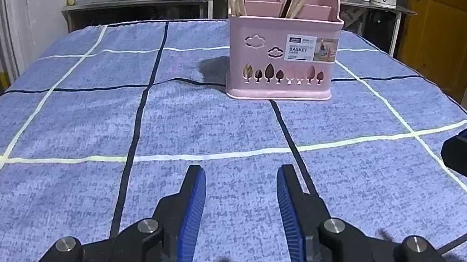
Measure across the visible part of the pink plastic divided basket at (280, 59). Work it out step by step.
Physical span ≈ 13.9 cm
Edges: (229, 40), (337, 45)
Span in pixels = √((337 − 229)² + (45 − 40)²) = 108 px
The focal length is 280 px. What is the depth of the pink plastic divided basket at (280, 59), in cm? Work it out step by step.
Distance = focal length × physical span / span in pixels = 280 × 13.9 / 108 = 36.0 cm
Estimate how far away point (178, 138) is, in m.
0.287
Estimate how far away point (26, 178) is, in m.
0.205
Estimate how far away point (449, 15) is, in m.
1.374
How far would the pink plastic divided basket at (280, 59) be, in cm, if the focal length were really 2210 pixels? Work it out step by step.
Distance = focal length × physical span / span in pixels = 2210 × 13.9 / 108 = 284.4 cm
